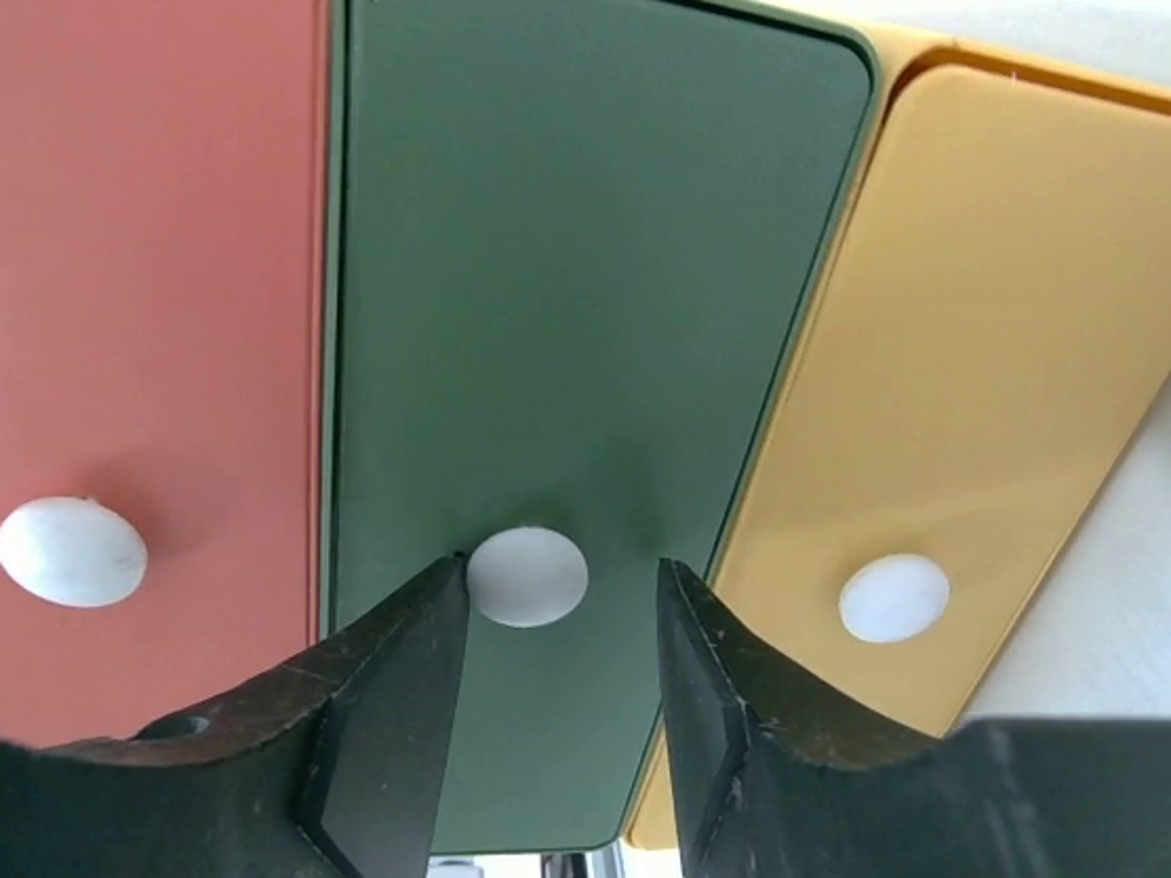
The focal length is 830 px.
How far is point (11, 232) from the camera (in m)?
0.11
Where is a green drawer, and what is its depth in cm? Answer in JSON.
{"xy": [594, 169], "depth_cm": 11.1}
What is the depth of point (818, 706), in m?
0.08
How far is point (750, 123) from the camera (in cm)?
11.1
